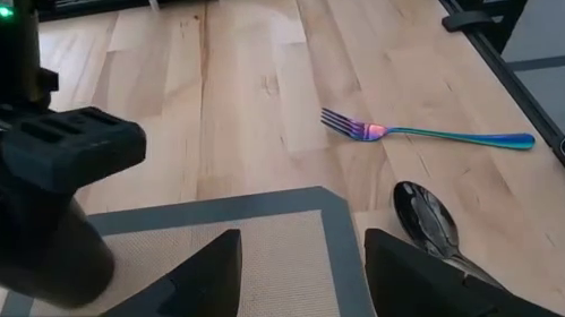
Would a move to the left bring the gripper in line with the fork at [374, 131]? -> No.
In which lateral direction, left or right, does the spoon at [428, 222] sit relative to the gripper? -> Right.
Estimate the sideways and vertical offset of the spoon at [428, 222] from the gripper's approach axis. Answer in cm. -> Right by 11.2 cm, down by 7.1 cm.
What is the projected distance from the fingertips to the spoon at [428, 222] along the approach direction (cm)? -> About 16.4 cm.
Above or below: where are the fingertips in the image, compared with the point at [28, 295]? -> Above.
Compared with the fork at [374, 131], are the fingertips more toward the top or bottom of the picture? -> Bottom.
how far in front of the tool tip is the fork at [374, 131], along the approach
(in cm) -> About 27.1 cm.
